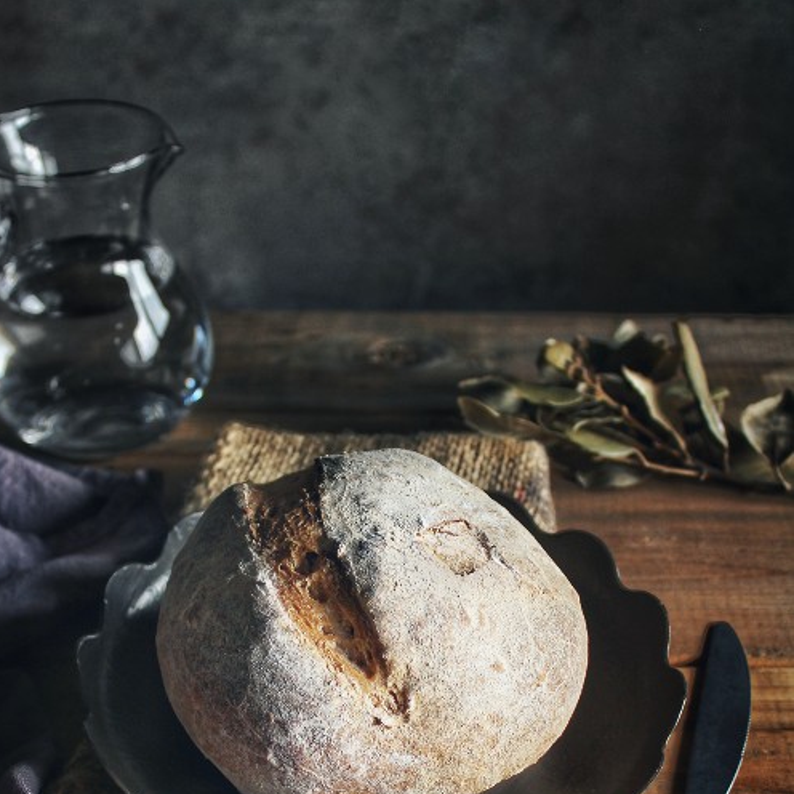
1. Find the distance between the round rustic bread loaf at pixel [368, 639] and the camera. (in inches) Return JSON.
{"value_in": 29.8}
2. Determine the distance from the round rustic bread loaf at pixel [368, 639] to pixel [433, 580]. (in inches) Return JSON.
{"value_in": 1.4}
3. For this image, determine the depth of the crack in bread crust at pixel [319, 588]. (in inches) Return JSON.
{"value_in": 30.4}
4. In this picture, how far from the camera is pixel [450, 533], in inches? Return JSON.
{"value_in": 31.2}
